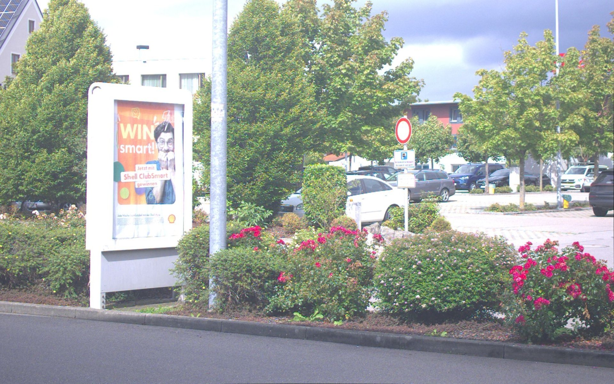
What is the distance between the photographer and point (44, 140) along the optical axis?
3258 cm

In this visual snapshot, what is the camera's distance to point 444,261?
10.2m

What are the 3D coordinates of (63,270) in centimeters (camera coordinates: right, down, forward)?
(-300, 101, 1363)

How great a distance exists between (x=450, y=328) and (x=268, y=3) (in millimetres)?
17910

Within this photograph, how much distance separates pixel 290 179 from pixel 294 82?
7.75 ft

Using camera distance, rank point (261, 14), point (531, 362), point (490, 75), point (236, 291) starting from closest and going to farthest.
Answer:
1. point (531, 362)
2. point (236, 291)
3. point (261, 14)
4. point (490, 75)

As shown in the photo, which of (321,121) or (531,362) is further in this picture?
(321,121)

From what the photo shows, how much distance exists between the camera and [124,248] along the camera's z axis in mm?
13128

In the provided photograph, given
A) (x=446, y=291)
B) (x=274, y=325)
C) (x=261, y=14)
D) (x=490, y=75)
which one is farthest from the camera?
(x=490, y=75)

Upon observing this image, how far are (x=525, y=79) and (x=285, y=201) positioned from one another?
554 inches

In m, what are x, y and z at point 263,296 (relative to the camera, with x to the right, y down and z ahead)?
(-0.45, 1.14, 11.70)

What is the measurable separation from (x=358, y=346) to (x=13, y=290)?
213 inches

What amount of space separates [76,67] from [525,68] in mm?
15768

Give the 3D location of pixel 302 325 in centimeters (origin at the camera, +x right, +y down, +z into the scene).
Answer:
(-2, 134, 1072)

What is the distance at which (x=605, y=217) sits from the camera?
3549cm

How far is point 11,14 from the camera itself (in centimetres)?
7994

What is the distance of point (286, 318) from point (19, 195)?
23366mm

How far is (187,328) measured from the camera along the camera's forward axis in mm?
11175

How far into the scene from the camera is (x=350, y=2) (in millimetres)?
32926

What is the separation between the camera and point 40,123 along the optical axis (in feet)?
105

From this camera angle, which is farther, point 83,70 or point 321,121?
point 83,70

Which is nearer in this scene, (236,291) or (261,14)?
(236,291)

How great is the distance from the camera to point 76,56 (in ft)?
109
